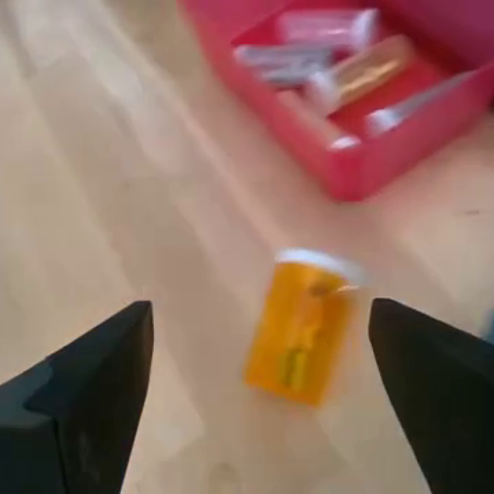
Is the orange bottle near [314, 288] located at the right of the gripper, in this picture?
yes
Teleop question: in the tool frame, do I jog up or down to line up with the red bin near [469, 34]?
up
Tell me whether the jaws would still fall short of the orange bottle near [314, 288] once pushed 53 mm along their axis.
yes
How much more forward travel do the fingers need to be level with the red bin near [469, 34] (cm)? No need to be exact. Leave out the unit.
19
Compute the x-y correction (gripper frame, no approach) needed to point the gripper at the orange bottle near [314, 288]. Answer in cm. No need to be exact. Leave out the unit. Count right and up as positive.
3, -4
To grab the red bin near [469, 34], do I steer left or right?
right
